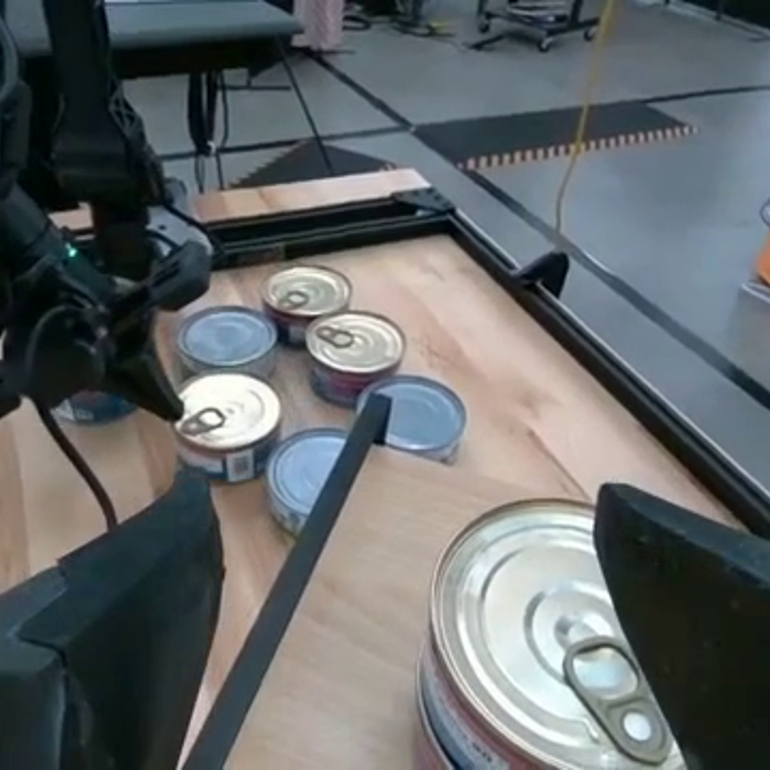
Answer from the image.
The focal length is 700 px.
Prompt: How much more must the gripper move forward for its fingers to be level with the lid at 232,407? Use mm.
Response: 385 mm

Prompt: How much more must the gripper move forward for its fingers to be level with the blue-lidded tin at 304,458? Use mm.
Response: 351 mm

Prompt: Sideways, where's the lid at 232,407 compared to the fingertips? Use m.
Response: Left by 0.104 m

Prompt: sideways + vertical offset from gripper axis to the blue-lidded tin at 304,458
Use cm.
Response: Left by 4.8 cm, down by 16.7 cm

